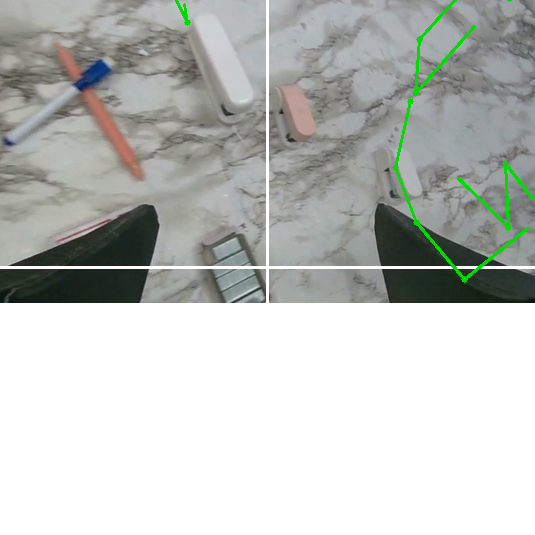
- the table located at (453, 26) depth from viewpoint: 543 millimetres
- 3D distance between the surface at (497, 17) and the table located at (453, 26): 101 millimetres
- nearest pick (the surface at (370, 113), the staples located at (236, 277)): the staples located at (236, 277)
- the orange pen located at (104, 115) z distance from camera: 347 millimetres
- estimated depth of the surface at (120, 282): 115 millimetres
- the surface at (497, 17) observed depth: 583 millimetres
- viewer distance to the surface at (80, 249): 98 millimetres
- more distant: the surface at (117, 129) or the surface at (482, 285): the surface at (117, 129)
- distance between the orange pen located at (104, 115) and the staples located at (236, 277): 187 millimetres
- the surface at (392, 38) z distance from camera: 498 millimetres
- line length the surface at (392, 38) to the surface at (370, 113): 118 millimetres
